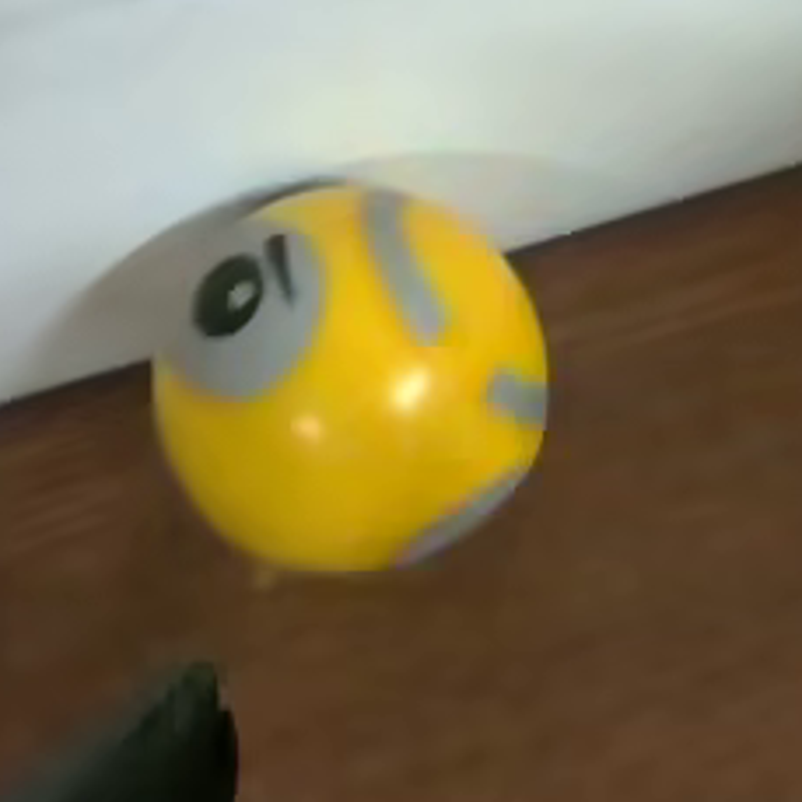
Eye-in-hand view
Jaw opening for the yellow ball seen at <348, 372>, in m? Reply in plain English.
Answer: roughly 0.056 meters
